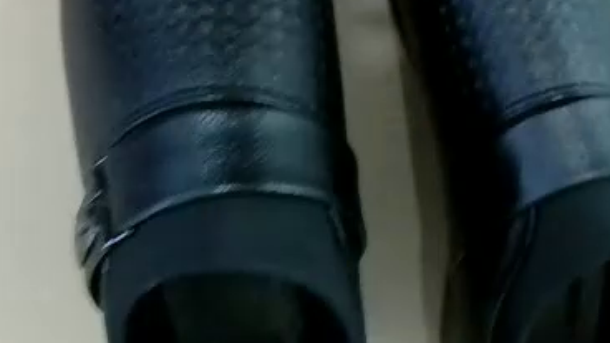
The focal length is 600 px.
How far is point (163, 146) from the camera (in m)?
0.133
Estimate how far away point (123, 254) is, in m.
0.134
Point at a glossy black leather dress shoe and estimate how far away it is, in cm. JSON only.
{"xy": [221, 229], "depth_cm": 12.6}
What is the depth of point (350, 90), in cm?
20.7
